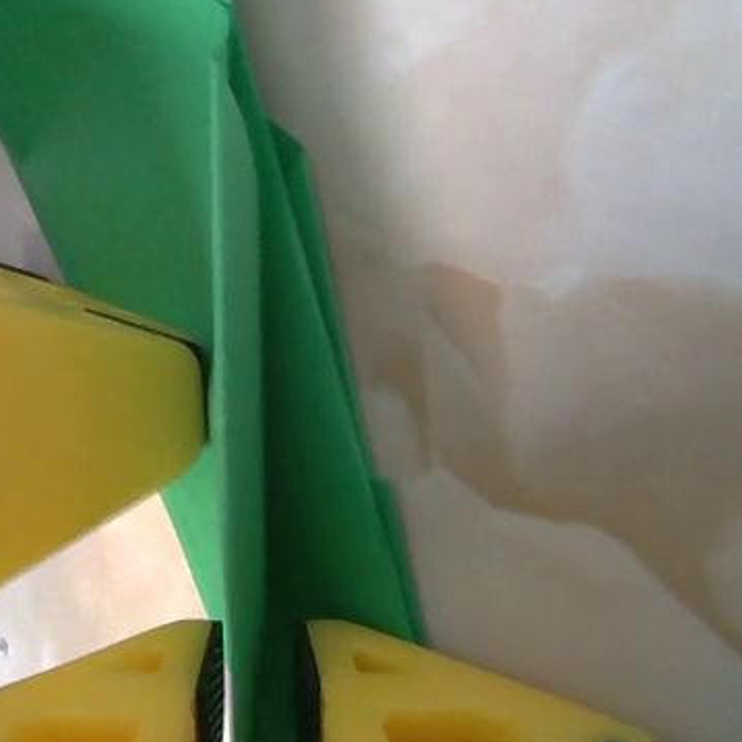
Within 5 cm, is the end effector aimed at the paper located at (135, 73)? Format: JSON
=> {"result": false}
how far in front of the tool tip is the paper located at (135, 73), along the approach
Measure in centimeters. No need to be exact. Format: JSON
=> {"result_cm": 4}
